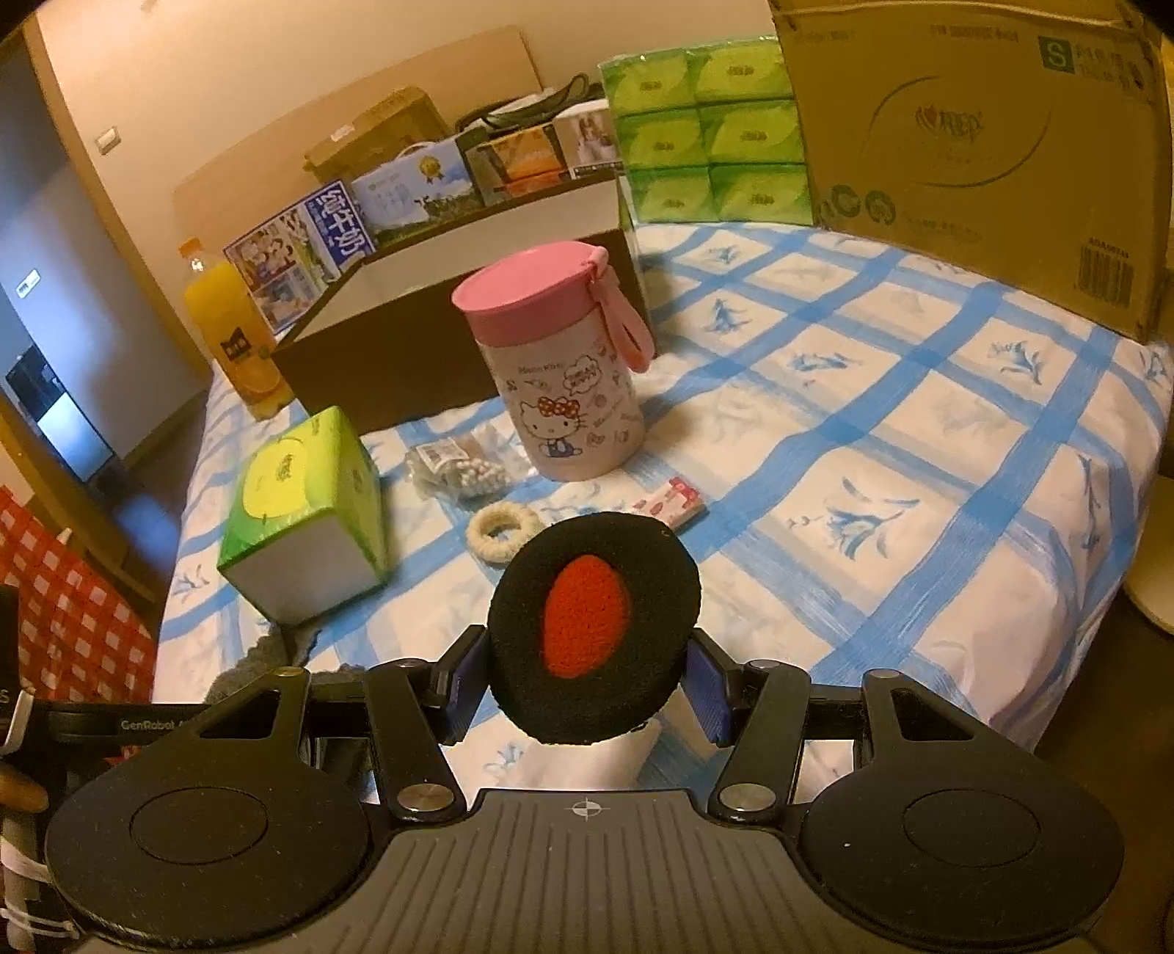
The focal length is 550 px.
Hey, how wide's the pink-lidded cup?
Answer:
Roughly 10 cm
What is the maximum extent of the pink-lidded cup?
Answer:
Roughly 15 cm
Which one's nearer, the pink-lidded cup or the large box at pixel column 385, row 349?
Answer:
The pink-lidded cup
